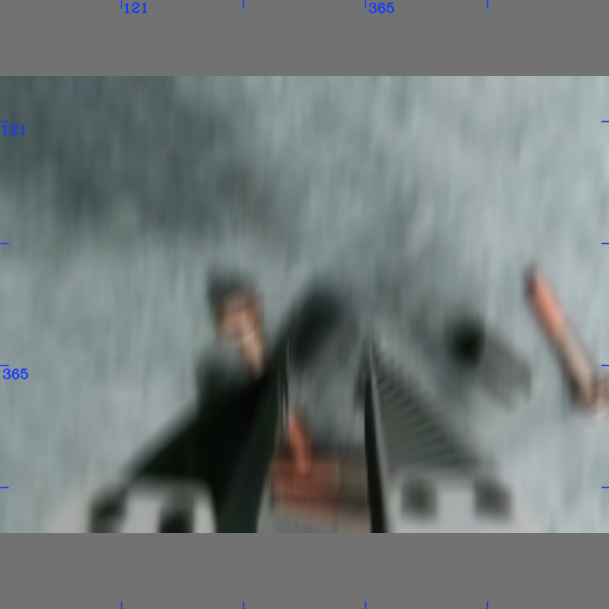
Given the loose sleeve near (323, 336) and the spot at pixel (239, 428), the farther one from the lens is the loose sleeve near (323, 336).
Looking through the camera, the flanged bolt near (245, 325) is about 15.3 cm away.
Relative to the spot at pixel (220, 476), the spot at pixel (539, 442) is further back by 12.7 cm.
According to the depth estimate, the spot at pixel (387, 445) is 8.4 cm from the camera.
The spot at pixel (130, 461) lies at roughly 16.1 cm from the camera.
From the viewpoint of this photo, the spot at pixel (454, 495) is 6.9 cm away.
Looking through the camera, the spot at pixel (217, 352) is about 16.5 cm away.
